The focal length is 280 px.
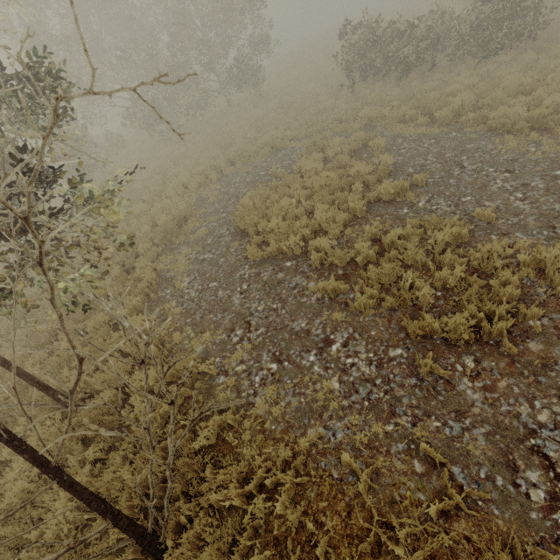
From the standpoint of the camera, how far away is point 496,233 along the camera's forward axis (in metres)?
6.11

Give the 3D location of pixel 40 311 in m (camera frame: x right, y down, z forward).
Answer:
(-7.70, 1.03, 9.01)

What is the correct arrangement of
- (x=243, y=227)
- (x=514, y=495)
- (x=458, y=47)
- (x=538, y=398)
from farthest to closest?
(x=458, y=47) > (x=243, y=227) > (x=538, y=398) > (x=514, y=495)

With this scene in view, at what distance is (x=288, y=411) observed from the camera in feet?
15.2

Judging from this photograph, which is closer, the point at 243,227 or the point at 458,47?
the point at 243,227

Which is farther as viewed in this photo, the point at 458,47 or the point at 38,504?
the point at 458,47

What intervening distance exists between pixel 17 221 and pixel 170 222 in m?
5.37

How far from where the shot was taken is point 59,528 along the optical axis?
164 inches

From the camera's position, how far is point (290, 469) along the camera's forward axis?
13.2 ft

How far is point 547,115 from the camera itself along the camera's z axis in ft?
29.4

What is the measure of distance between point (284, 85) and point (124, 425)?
3040 centimetres

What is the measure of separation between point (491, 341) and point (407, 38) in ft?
58.0

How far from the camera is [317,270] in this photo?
6.94 m

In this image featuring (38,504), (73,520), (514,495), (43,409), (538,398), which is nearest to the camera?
(514,495)

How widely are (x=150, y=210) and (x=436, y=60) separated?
18434mm

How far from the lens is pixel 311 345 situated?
5441mm

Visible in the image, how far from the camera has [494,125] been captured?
30.5ft

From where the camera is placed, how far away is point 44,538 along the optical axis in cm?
401

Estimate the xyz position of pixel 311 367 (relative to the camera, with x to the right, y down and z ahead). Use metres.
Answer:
(0.58, 1.60, 5.09)

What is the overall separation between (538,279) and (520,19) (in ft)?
54.7

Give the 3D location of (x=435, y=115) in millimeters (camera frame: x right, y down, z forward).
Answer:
(6006, -6378, 10828)

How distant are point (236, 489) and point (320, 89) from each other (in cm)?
2239

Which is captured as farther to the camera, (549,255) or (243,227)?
(243,227)
